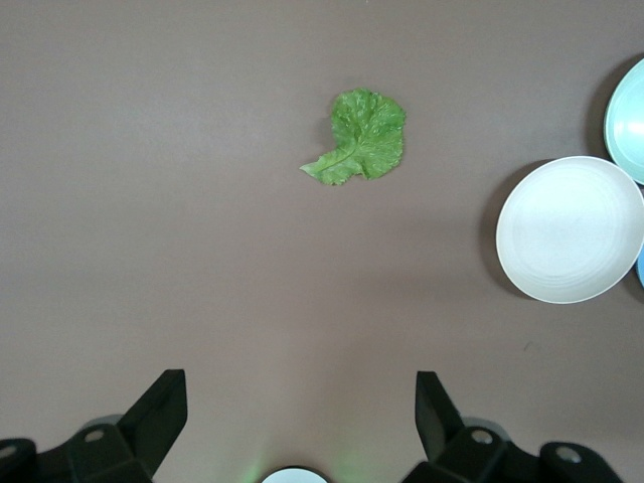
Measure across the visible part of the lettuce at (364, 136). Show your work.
True span ≈ 14.3 cm
Edges: (339, 184), (385, 97)
Span in the image = √((385 − 339)² + (184 − 97)²) = 98 px
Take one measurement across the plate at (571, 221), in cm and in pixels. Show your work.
True span ≈ 22.2 cm
Edges: (570, 157), (570, 302)
Span in the image = 302 − 157 = 145 px
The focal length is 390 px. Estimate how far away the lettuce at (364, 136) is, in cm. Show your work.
Distance from the camera = focal length × true span / span in the image = 390 × 14.3 / 98 = 56.9 cm
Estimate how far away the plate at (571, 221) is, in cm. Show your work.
Distance from the camera = focal length × true span / span in the image = 390 × 22.2 / 145 = 59.7 cm
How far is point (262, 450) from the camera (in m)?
0.69
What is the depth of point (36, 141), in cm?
58.9
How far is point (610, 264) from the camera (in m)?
0.60
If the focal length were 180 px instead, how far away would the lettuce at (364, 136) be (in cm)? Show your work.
Distance from the camera = focal length × true span / span in the image = 180 × 14.3 / 98 = 26.3 cm
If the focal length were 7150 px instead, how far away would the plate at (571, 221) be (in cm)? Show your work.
Distance from the camera = focal length × true span / span in the image = 7150 × 22.2 / 145 = 1094.7 cm
